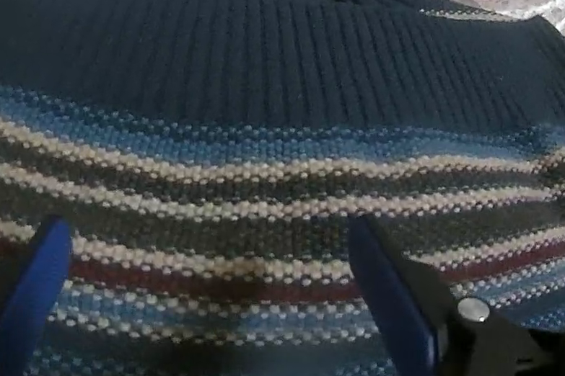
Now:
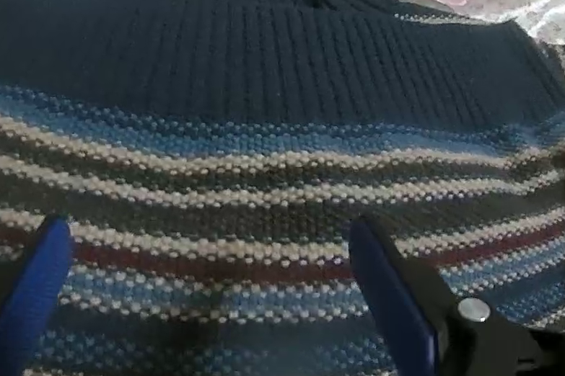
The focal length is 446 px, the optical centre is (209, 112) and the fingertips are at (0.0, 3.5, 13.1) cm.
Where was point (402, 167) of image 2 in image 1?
[430, 177]
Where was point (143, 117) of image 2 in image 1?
[154, 121]
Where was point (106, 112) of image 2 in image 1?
[114, 116]
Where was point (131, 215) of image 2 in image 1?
[142, 229]
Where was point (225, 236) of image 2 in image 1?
[243, 253]
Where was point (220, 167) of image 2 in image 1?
[237, 176]
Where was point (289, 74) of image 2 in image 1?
[310, 73]
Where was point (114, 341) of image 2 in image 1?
[123, 365]
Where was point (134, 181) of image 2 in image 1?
[145, 191]
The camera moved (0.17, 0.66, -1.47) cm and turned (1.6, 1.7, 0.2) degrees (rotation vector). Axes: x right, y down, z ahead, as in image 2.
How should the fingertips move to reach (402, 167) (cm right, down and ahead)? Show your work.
Same point in image 1: (430, 177)
Lens distortion: significant, but it mostly cancels in the depth
With the camera's turn undone = (430, 177) rotated by (-1.6, -1.7, -0.2) degrees = (415, 188)
Shift in y = 188 - 167 = 21 px
Pixels from centre = 188 - 112 = 76 px
Depth = (focal length × move down - pixels from centre × move ahead) / shift = (446 × 0.66 - 76 × (-1.47)) / 21 = (294.36 - (-111.72)) / 21 = 406.08 / 21 = 19.3 cm
Right of the camera ≈ 9.0 cm
Down from the camera ≈ 2.6 cm
Offset = (right, down, depth) - fingertips = (9.0, 2.6, 19.3) - (0.0, 3.5, 13.1) = (9.0, -0.9, 6.2) cm
Between the fingers? no
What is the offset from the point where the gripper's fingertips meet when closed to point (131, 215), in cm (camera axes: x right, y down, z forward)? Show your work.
Same point in image 1: (142, 229)
Lens distortion: small
With the camera's turn undone = (142, 229) rotated by (-1.6, -1.7, -0.2) degrees = (128, 243)
Shift in y = 243 - 215 = 28 px
Pixels from centre = 243 - 112 = 131 px
Depth = (focal length × move down - pixels from centre × move ahead) / shift = (446 × 0.66 - 131 × (-1.47)) / 28 = (294.36 - (-192.57)) / 28 = 486.93 / 28 = 17.4 cm
Right of the camera ≈ -3.1 cm
Down from the camera ≈ 4.2 cm
Offset = (right, down, depth) - fingertips = (-3.1, 4.2, 17.4) - (0.0, 3.5, 13.1) = (-3.1, 0.7, 4.3) cm
Between the fingers? no
